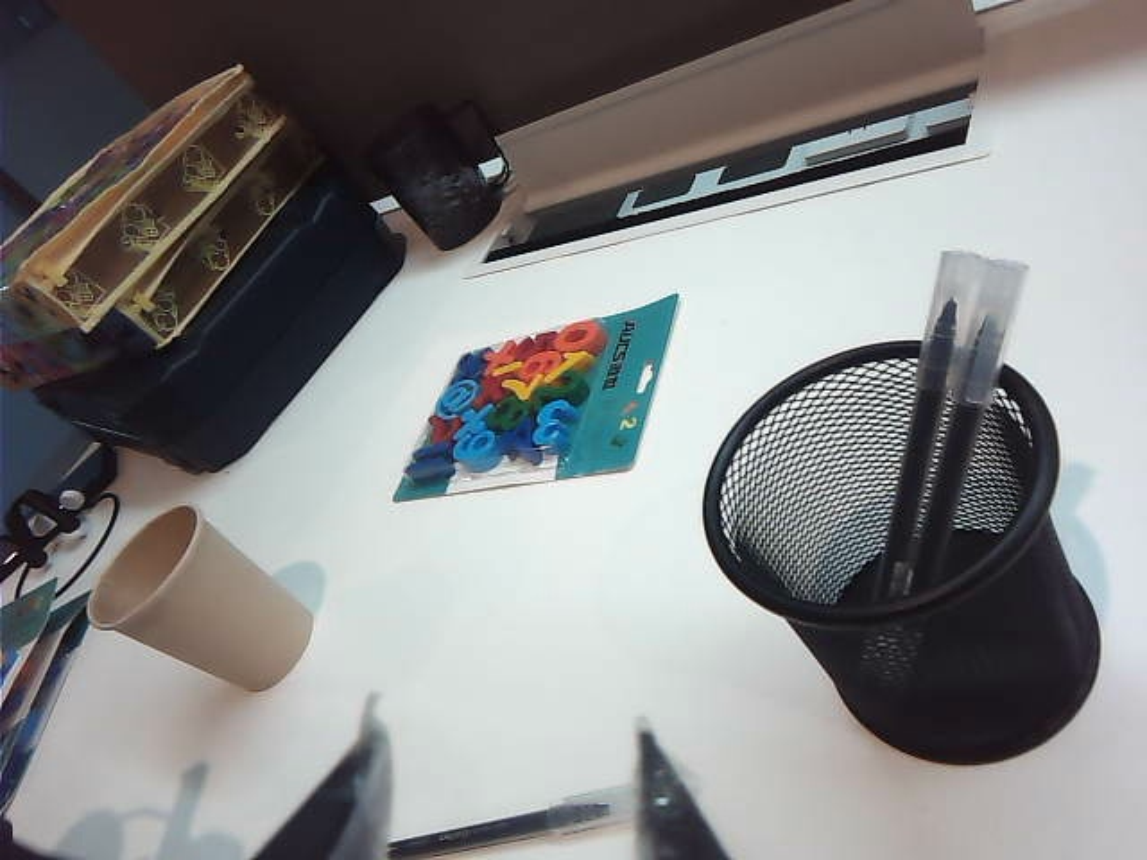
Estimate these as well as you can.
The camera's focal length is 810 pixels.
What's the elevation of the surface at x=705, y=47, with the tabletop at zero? About 50 millimeters.
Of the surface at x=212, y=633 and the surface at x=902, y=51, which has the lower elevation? The surface at x=902, y=51.
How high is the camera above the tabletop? About 269 millimeters.
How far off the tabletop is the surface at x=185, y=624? About 69 millimeters.
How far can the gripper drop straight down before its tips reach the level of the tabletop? About 194 millimeters.
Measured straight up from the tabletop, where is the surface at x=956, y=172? About 0 millimeters.
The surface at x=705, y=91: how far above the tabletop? About 34 millimeters.
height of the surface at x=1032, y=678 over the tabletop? About 28 millimeters.
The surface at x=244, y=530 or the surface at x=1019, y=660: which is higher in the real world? The surface at x=1019, y=660.
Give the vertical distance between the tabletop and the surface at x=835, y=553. About 26 millimeters.
